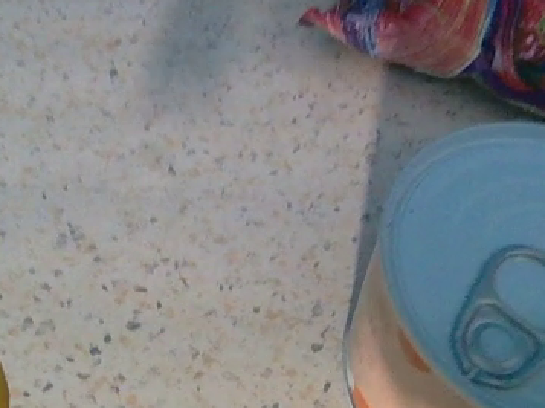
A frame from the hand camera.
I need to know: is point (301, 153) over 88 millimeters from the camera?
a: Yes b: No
a
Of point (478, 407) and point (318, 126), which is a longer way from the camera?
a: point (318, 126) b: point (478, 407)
a
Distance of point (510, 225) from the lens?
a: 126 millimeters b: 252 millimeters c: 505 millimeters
a
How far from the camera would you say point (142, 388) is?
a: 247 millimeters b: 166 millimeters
b
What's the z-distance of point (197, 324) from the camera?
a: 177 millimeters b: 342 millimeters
a
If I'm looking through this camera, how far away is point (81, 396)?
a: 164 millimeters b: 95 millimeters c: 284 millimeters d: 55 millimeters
a
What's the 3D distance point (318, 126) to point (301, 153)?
16 millimeters
